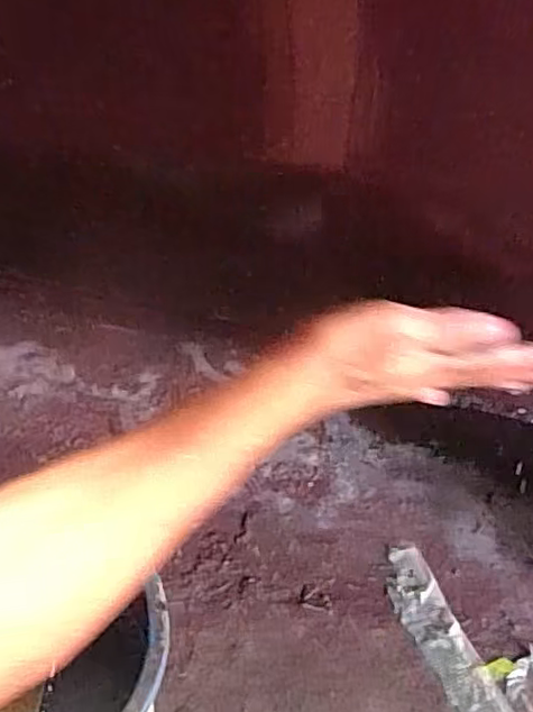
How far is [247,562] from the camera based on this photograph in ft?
2.488

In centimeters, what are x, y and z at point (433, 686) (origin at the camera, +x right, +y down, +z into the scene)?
(17.4, 34.6, 62.6)

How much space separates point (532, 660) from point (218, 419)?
1.631 feet

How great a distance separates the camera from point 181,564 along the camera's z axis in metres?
0.758

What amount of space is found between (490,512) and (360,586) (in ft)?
0.639

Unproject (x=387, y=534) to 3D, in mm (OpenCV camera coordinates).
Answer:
(148, 222, 780)

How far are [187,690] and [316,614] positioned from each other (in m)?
0.161

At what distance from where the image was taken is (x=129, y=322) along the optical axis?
1044mm

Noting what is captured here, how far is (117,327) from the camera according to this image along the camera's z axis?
3.392ft

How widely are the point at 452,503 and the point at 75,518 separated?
580mm

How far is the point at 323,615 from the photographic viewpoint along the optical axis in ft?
2.293

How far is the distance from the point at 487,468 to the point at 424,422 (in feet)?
0.345

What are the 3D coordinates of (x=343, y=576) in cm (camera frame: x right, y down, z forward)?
(9.0, 26.2, 74.1)

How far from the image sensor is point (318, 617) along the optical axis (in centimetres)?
69.8

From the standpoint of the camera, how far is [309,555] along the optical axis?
0.764 meters

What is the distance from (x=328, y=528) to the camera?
793 mm

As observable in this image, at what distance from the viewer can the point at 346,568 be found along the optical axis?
2.457ft

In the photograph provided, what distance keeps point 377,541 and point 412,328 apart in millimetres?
445
